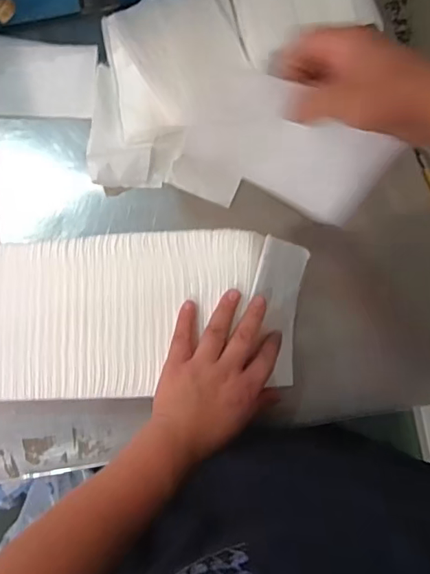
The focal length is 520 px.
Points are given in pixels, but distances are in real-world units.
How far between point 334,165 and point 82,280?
25.6 cm

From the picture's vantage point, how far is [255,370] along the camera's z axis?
0.469m

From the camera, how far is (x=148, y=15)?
554 millimetres

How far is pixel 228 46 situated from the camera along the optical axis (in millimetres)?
576

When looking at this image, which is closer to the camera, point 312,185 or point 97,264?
point 312,185

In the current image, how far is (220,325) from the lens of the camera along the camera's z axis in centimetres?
46.7

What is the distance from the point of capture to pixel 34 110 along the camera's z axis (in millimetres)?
586

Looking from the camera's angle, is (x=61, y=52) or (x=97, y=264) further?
(x=61, y=52)

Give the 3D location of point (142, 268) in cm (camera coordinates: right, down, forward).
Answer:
(-7.2, -1.9, 49.3)

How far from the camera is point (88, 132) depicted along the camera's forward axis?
584 mm

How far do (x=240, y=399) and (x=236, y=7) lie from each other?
0.438 m

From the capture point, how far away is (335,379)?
0.553 m

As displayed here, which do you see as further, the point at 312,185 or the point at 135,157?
the point at 135,157

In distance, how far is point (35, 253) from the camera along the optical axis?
49.8cm

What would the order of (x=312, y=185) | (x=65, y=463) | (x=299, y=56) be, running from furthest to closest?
(x=65, y=463) → (x=312, y=185) → (x=299, y=56)

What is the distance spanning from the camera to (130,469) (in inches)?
15.80

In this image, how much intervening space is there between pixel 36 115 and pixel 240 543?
501mm

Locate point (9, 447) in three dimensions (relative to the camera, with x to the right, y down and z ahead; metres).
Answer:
(-0.232, 0.179, 0.562)

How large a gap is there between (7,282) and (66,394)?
0.412 ft

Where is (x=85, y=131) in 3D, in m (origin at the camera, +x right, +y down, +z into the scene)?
(-0.154, -0.183, 0.588)

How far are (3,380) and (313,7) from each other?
1.510 ft

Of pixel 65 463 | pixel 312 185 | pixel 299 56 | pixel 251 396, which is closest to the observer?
pixel 299 56

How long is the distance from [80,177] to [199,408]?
0.312 m
